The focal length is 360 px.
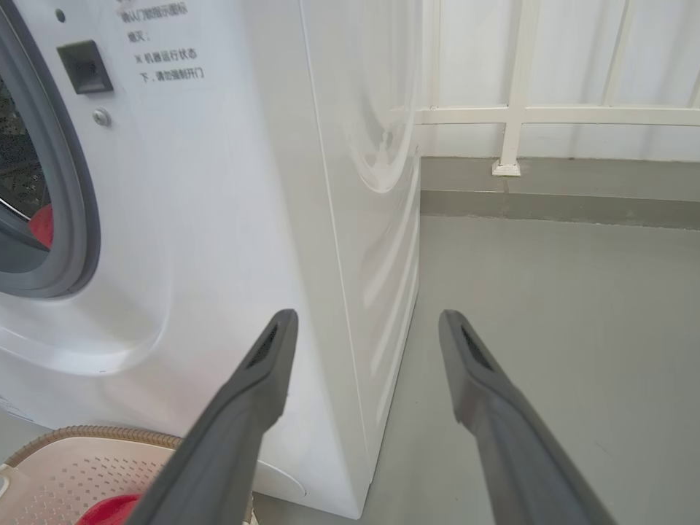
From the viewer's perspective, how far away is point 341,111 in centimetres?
19.9

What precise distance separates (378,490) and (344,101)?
1.415ft

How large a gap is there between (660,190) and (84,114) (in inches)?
44.05

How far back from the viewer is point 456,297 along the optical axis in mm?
700

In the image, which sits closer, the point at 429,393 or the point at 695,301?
the point at 429,393

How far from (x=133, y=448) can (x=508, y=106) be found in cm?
97.0

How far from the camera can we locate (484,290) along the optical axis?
0.71 meters

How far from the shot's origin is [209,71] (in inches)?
5.01

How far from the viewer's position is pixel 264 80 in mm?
129

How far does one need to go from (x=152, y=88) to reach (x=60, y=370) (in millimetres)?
332

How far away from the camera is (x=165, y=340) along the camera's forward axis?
246 millimetres

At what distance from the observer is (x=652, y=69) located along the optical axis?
30.73 inches

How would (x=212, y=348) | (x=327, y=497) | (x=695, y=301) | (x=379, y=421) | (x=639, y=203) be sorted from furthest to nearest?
1. (x=639, y=203)
2. (x=695, y=301)
3. (x=379, y=421)
4. (x=327, y=497)
5. (x=212, y=348)

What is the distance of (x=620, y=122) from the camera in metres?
0.80

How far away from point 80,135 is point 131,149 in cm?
3.5

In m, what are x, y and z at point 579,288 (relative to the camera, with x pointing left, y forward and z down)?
(-0.450, 0.687, 0.051)

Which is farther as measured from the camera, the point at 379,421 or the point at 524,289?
the point at 524,289

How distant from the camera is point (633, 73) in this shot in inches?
31.40

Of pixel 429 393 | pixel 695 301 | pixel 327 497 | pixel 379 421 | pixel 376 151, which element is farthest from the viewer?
pixel 695 301

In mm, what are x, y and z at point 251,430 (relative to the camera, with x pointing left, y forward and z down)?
(20, 71, 33)

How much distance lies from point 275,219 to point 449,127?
94.3cm

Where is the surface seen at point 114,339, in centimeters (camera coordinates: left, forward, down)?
(20.4, 30.6, 6.7)

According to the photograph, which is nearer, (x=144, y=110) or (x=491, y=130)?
(x=144, y=110)
